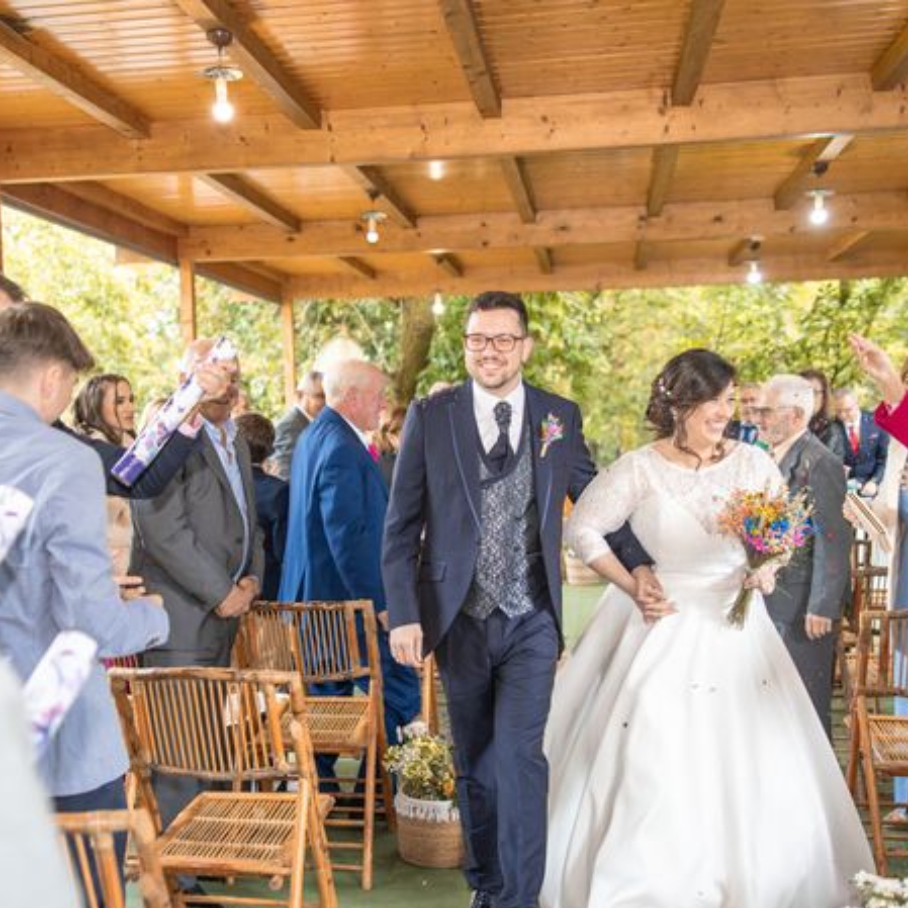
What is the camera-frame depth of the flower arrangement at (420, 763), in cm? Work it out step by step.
Edge pixels: (418, 723), (418, 799)
Physical size across the view ≈ 29.8 cm
Size in the image = 799 - 723 = 76 px
Focal length ≈ 1100 px
Depth = focal length · physical size / size in the image = 1100 · 29.8 / 76 = 431.3 cm
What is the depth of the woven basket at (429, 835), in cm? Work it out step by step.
Edge pixels: (428, 799), (428, 868)
Physical size across the view ≈ 27.0 cm
Size in the image = 868 - 799 = 69 px
Depth = focal length · physical size / size in the image = 1100 · 27.0 / 69 = 430.4 cm
